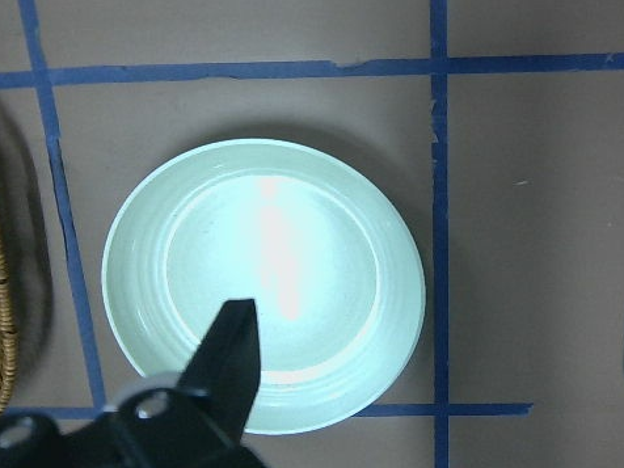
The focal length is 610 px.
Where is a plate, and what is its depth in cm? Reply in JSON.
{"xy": [272, 222], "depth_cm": 38.3}
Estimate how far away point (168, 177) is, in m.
0.361
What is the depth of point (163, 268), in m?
0.390
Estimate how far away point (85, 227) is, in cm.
39.3
